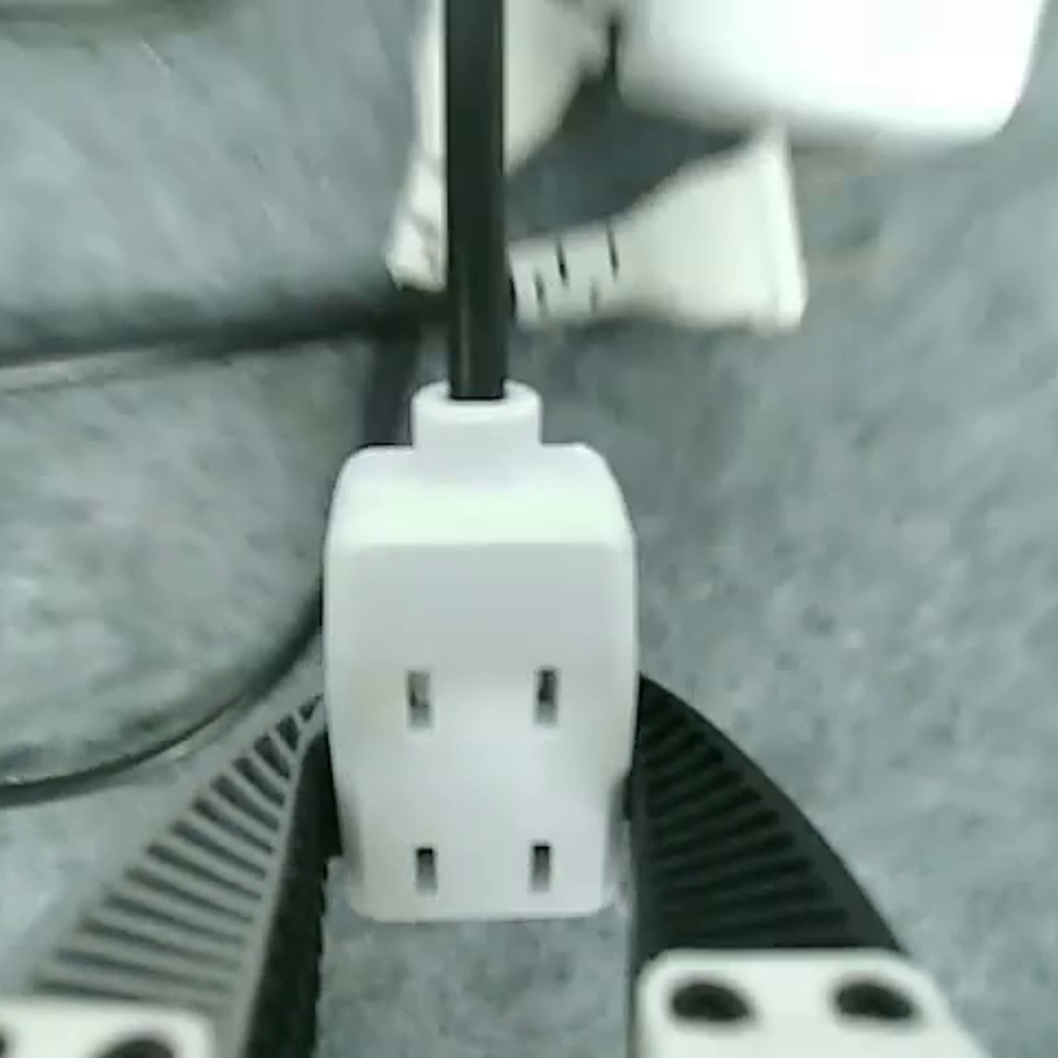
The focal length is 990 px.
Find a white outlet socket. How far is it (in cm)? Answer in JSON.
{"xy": [483, 594], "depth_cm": 9.6}
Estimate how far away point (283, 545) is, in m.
0.144
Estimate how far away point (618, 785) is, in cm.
10.5
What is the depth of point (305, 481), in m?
0.143
